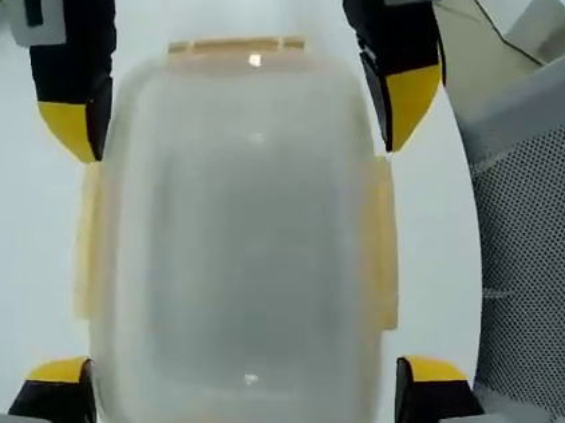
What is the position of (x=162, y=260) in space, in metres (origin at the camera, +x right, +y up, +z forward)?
(-0.071, -0.029, 0.157)

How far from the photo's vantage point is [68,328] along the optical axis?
141 mm

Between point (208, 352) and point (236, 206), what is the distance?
0.289 feet

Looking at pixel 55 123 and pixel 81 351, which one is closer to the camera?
pixel 55 123

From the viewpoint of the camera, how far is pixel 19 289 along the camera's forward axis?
14.3 cm

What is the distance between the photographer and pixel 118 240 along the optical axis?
158mm

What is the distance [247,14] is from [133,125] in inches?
5.52

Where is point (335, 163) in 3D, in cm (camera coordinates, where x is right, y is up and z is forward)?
(3.3, 3.0, 17.6)

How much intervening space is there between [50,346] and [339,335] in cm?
20.3

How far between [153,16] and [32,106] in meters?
0.146

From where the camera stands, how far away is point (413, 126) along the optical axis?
0.093 meters

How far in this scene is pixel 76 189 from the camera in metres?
0.164

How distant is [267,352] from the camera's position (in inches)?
5.83

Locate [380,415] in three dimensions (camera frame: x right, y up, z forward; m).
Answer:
(0.067, -0.129, 0.141)

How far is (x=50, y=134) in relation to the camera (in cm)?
17.3

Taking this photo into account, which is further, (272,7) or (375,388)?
(272,7)

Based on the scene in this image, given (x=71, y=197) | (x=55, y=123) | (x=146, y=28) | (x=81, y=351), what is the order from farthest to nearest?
1. (x=146, y=28)
2. (x=71, y=197)
3. (x=81, y=351)
4. (x=55, y=123)

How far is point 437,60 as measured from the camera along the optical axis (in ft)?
0.235

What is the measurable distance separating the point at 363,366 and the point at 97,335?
170 millimetres

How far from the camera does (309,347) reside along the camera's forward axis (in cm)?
15.0

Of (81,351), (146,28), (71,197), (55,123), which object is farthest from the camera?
(146,28)

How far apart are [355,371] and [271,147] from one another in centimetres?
14.8

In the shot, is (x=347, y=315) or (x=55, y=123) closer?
(x=55, y=123)
